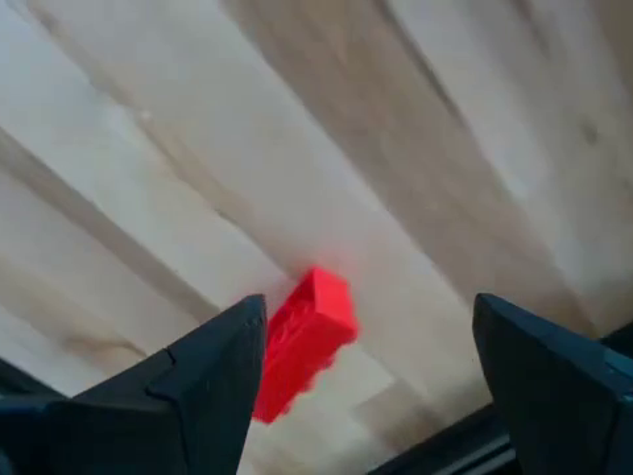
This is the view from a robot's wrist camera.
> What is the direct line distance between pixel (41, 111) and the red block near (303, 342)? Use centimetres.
Estimated: 13 cm.
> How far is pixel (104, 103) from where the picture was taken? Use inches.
Maybe 6 in.
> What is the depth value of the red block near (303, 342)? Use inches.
The red block near (303, 342) sits about 7 in away.
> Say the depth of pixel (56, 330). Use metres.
Its depth is about 0.20 m.
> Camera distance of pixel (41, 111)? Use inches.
It's 6 in away.
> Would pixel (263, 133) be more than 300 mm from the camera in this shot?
No
